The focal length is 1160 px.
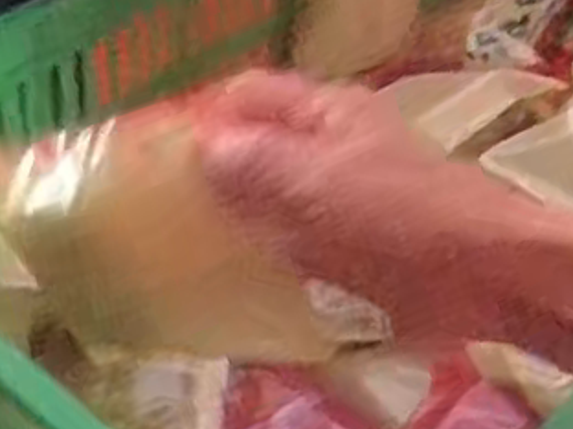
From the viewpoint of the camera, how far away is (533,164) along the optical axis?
603 millimetres

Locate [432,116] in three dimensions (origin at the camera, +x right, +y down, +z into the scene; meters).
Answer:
(0.078, -0.052, 0.624)

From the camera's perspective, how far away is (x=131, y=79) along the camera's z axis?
61.7 cm

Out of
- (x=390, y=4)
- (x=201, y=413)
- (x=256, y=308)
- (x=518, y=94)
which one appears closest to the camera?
(x=256, y=308)

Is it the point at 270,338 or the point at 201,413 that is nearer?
the point at 270,338

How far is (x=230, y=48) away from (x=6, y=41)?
0.17 meters

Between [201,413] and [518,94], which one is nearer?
[201,413]

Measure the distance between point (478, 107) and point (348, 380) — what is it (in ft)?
0.54

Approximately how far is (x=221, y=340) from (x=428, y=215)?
0.312ft

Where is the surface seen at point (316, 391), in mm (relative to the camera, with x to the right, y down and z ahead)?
(16, 94, 609)

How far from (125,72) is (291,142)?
0.27 meters

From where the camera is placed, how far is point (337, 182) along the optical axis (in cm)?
35.2

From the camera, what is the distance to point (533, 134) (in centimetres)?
61.9

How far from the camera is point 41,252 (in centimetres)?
41.3

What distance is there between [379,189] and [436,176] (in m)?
0.02

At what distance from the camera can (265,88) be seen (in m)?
0.38

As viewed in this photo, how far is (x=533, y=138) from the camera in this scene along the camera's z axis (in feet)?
2.03

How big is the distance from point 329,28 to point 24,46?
0.22m

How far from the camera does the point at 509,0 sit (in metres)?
0.70

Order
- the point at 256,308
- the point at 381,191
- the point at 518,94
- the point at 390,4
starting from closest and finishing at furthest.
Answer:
the point at 381,191, the point at 256,308, the point at 518,94, the point at 390,4

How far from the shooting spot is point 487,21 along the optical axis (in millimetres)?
701

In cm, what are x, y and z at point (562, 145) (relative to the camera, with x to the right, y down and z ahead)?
(14.3, -3.6, 60.6)

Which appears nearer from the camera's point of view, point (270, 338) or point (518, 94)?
point (270, 338)
